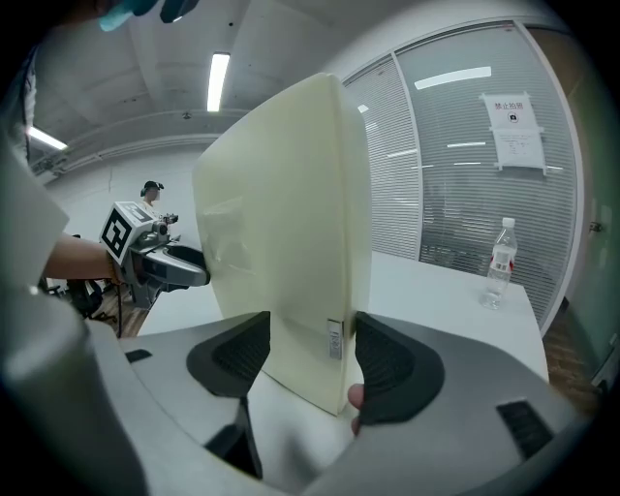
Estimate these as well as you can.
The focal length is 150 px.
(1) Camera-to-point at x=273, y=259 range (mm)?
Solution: 98 mm.
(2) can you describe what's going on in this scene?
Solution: a gripper is holding a big, smooth cream-coloured slab upright over a white table, with another gripper carrying a black and white marker off to the left. behind it are glass partitions with blinds and a paper notice, and someone in a dark cap is in the background. a drink stands on the right side of the table.
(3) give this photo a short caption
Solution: gripper holding a cream slab over a table
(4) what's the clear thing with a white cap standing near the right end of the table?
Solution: it's a plastic bottle with a red and white label.
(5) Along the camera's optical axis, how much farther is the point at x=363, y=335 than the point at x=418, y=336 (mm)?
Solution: 27 mm.
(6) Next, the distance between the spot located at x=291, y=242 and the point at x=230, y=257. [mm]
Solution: 74 mm.
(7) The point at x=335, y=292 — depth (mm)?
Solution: 79 mm.
